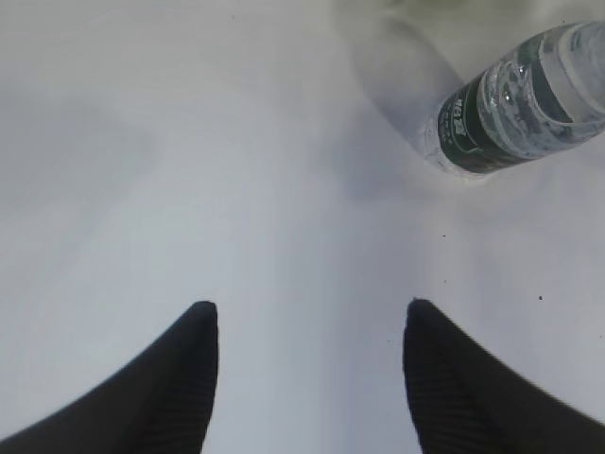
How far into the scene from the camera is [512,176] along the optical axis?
346 mm

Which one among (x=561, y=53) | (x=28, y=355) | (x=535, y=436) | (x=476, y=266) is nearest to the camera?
(x=535, y=436)

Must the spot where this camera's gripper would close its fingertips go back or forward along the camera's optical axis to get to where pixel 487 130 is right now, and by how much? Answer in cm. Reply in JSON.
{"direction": "forward", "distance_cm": 13.5}

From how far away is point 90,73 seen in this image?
0.31m

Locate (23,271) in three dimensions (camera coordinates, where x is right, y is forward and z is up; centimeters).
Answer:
(-17.9, 30.0, -3.8)

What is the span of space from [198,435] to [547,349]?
0.32m

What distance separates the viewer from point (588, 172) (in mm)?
353

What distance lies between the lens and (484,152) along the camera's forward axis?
27.3cm

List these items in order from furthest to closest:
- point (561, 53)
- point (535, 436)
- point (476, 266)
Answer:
point (476, 266) > point (561, 53) > point (535, 436)

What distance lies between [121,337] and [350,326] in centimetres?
15.2

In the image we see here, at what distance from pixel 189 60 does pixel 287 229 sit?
0.442 feet

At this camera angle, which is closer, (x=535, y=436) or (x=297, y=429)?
(x=535, y=436)

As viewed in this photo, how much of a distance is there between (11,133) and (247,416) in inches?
9.47

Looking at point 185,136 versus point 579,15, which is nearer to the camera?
point 185,136

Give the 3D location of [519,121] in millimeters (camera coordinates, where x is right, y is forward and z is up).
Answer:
(108, 234, 45)

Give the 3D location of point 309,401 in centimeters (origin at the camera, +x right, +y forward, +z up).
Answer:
(0.5, 31.7, -12.8)

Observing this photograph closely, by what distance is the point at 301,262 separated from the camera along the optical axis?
1.057 ft

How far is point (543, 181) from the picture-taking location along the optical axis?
1.142 feet

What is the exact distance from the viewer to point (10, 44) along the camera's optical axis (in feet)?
1.01

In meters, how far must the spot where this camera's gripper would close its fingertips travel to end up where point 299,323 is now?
0.20

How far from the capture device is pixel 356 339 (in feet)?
1.06

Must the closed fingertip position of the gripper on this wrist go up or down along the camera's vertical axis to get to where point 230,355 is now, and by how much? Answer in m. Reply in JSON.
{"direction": "down", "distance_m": 0.064}

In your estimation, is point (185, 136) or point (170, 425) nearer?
point (170, 425)

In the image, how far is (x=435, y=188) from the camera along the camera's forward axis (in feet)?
1.11

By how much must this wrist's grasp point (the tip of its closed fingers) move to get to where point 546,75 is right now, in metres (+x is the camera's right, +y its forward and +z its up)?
(0.108, 0.093, 0.094)

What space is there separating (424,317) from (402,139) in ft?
0.81

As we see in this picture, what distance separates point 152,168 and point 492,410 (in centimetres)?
28.1
